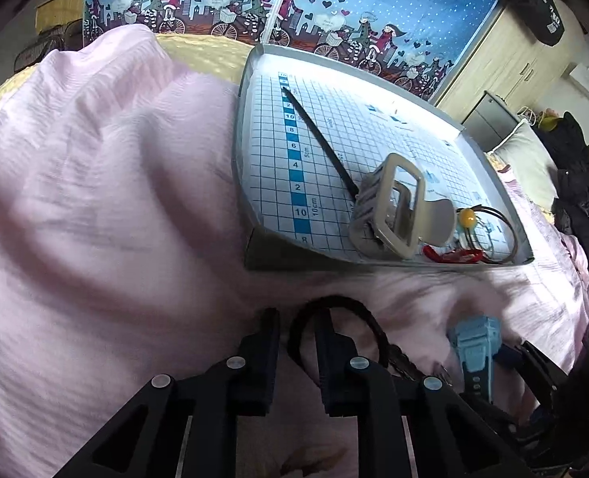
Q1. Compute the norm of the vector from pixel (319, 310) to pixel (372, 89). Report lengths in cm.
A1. My estimate is 29.1 centimetres.

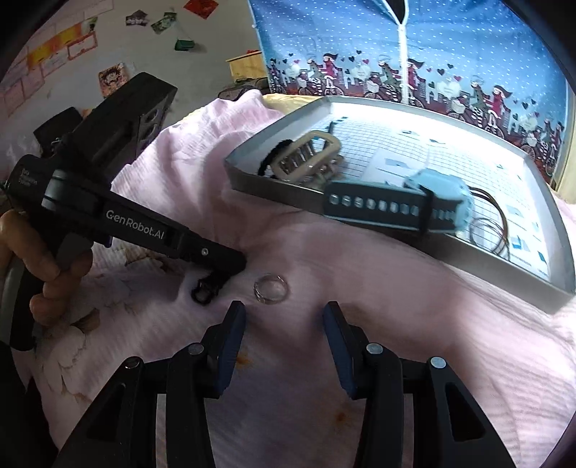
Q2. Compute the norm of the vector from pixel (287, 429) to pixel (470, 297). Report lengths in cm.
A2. My estimate is 12.3 centimetres.

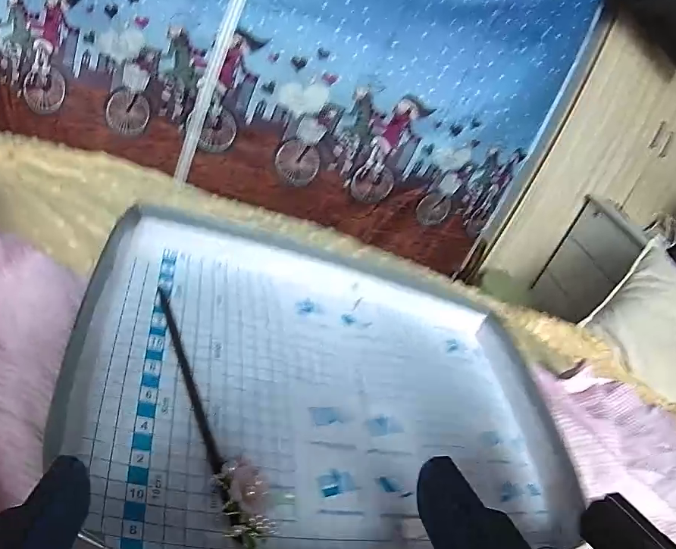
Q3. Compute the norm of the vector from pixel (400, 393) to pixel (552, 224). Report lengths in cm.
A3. My estimate is 112.6 centimetres.

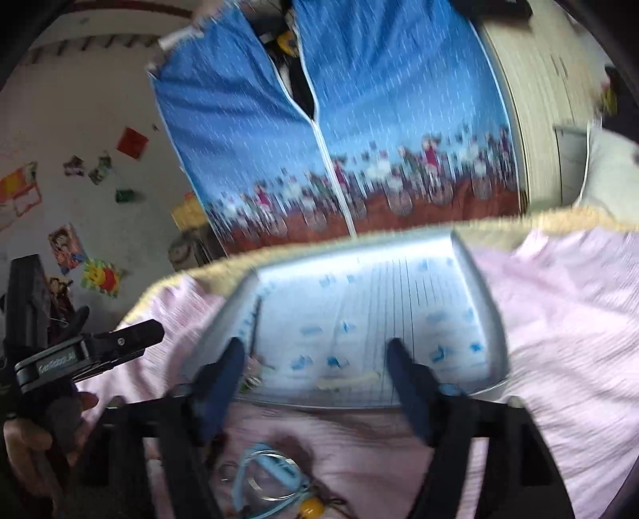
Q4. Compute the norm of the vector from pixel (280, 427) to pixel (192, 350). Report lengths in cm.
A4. My estimate is 17.6 centimetres.

